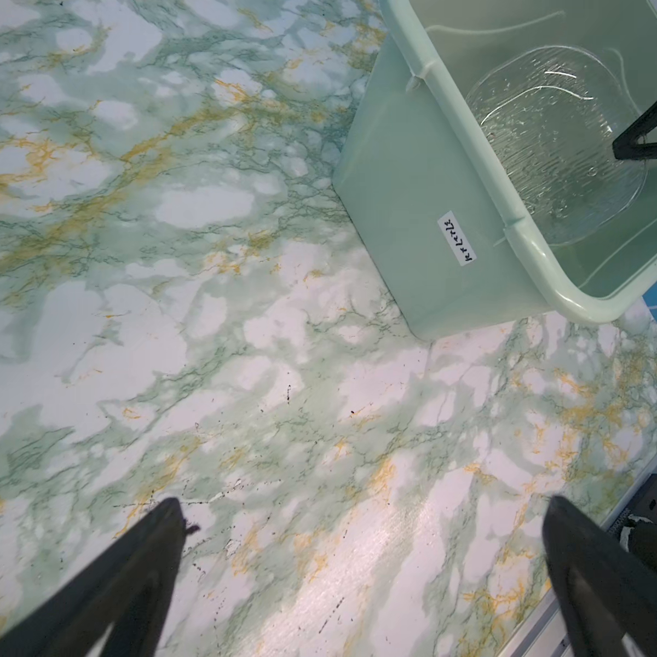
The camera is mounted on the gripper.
Should the gripper translate right or left in the image frame to increase separation from the white label? left
Based on the image, should the gripper go left or right to retreat from the mint-green plastic bin at (418,169)? left
what vertical direction in the picture gets the gripper away from the mint-green plastic bin at (418,169), down or up? down
